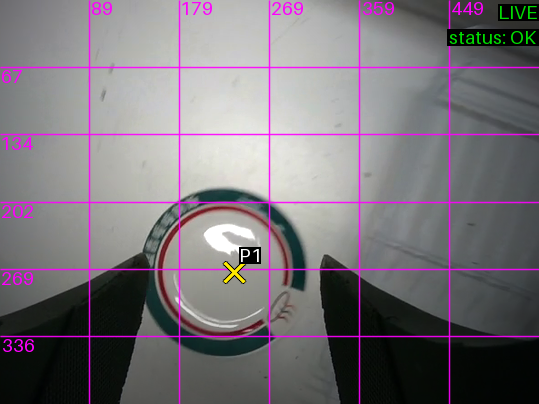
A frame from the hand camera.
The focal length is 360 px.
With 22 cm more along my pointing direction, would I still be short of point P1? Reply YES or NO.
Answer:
NO
